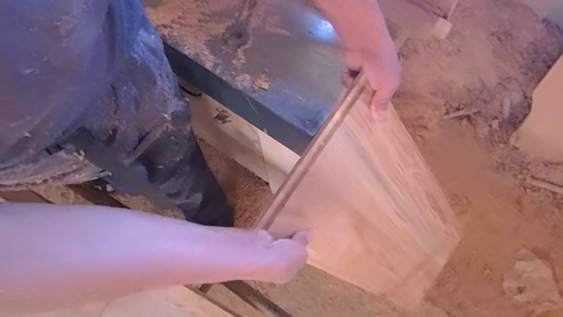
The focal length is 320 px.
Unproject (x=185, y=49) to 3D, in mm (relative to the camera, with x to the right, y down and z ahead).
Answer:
(-168, -194, 594)

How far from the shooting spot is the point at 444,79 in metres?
1.389

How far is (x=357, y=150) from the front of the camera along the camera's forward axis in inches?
19.24

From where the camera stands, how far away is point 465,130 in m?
1.394

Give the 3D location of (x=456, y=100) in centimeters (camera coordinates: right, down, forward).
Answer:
(80.7, -26.6, 139.8)

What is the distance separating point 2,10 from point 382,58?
37.1cm

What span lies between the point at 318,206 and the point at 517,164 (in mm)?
1260

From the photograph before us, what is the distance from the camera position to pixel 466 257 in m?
1.158

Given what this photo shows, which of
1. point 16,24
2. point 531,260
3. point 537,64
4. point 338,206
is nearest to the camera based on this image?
point 16,24

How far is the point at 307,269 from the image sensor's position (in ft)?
3.891

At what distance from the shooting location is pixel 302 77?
56.8 centimetres

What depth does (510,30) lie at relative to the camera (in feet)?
4.255

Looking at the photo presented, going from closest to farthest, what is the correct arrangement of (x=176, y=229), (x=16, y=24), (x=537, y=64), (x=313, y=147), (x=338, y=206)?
(x=16, y=24) < (x=176, y=229) < (x=313, y=147) < (x=338, y=206) < (x=537, y=64)

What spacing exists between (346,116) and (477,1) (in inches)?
49.79

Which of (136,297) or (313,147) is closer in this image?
(313,147)

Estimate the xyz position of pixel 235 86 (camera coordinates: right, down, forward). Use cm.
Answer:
(-7.6, -12.2, 55.7)

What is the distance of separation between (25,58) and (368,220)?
0.510 metres

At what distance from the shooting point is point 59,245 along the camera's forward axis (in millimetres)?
278

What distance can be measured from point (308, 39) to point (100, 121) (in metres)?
0.374

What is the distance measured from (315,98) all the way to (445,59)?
1115 mm

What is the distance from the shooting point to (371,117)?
1.561ft

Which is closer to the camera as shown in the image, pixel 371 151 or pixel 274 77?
pixel 371 151

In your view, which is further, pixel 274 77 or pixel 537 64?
pixel 537 64
